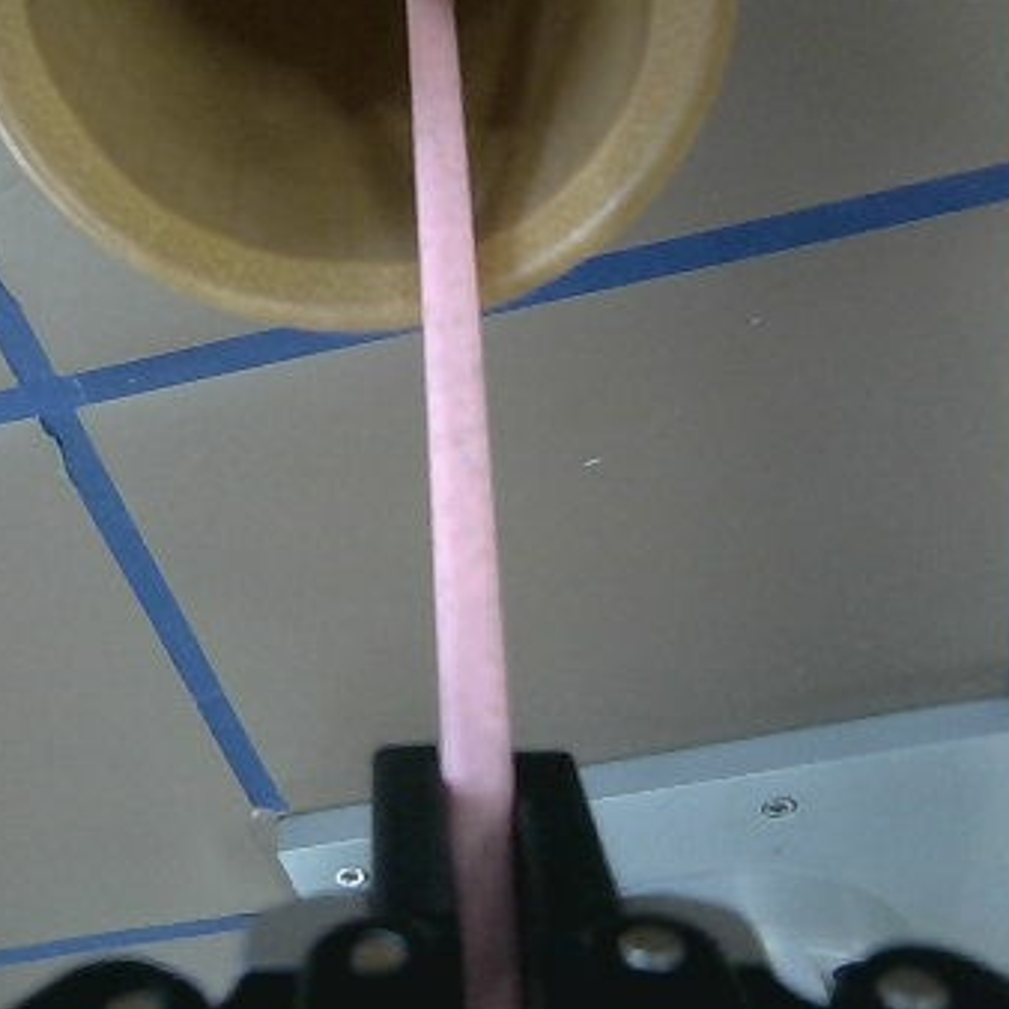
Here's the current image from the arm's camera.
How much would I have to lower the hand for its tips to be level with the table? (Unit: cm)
17.2

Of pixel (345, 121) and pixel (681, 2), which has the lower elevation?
pixel (345, 121)

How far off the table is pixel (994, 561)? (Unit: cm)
0.0

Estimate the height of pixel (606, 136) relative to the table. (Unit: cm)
12.0

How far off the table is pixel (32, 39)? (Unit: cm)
12.2

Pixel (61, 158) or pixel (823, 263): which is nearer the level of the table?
pixel (823, 263)

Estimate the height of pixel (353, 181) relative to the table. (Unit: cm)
10.2

